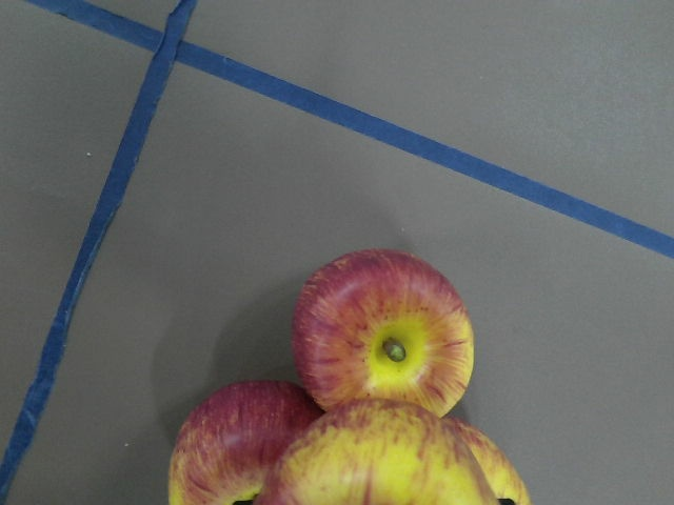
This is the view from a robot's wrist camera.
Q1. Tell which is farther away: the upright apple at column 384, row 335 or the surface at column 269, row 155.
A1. the surface at column 269, row 155

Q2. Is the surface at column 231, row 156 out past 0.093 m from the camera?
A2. yes

